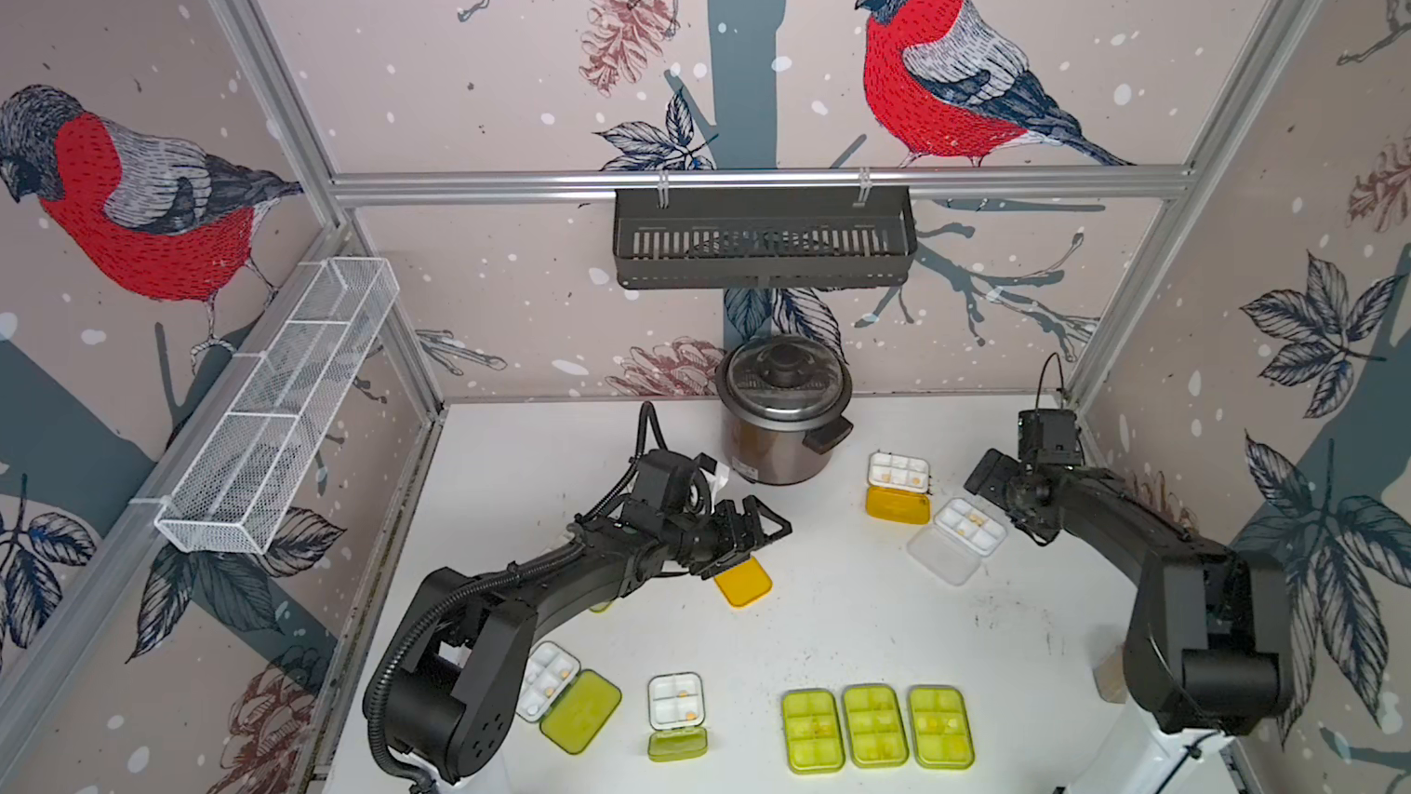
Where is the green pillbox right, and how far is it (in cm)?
(939, 720), 85.8 cm
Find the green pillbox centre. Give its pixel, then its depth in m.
(812, 727), 0.853 m
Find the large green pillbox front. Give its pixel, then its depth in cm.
(875, 720), 85.9 cm
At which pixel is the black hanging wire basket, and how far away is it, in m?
(865, 236), 0.958 m
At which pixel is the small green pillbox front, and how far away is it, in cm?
(677, 703), 87.6 cm
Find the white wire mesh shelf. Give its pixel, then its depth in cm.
(236, 495), 71.4 cm
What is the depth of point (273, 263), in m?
0.87
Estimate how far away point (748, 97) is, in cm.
89.5
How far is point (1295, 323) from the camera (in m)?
0.75
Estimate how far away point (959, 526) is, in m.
1.05
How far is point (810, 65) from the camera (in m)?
0.87
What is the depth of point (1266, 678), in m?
0.50
